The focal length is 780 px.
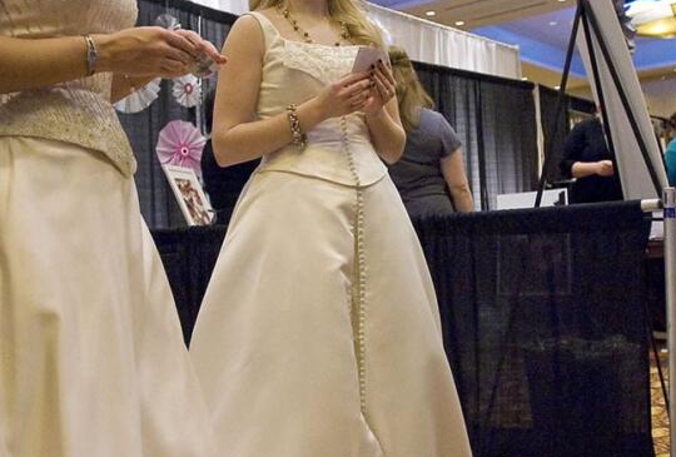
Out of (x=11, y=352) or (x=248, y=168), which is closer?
(x=11, y=352)

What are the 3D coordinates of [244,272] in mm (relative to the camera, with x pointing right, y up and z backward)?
(-231, -106, -1870)

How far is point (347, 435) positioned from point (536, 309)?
4.87ft

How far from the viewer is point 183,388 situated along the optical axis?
1.21 metres

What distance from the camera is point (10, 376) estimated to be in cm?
101

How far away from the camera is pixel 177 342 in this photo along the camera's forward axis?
4.09 feet

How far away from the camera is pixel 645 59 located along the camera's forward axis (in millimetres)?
18063

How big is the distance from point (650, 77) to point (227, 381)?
1874 centimetres

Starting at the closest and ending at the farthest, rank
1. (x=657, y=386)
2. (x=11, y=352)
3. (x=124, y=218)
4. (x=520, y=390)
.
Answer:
(x=11, y=352)
(x=124, y=218)
(x=520, y=390)
(x=657, y=386)

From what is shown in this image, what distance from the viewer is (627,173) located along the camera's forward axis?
9.26 feet

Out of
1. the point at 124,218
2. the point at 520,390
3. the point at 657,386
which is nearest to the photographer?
the point at 124,218

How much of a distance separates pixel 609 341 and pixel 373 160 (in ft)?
4.58

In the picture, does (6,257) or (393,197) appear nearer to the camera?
(6,257)

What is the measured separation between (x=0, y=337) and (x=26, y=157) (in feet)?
0.90

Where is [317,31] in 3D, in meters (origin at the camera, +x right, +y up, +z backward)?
(-0.06, 0.53, -2.10)

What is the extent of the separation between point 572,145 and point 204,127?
2346 mm

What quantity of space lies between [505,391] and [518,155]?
872 centimetres

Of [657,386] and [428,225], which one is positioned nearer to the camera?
[428,225]

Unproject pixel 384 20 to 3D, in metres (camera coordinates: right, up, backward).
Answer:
(0.52, 2.48, -9.47)

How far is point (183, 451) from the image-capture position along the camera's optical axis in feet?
3.85

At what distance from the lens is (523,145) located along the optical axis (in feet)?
38.0

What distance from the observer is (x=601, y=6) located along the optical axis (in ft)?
8.36

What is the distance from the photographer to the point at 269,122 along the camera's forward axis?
1910mm
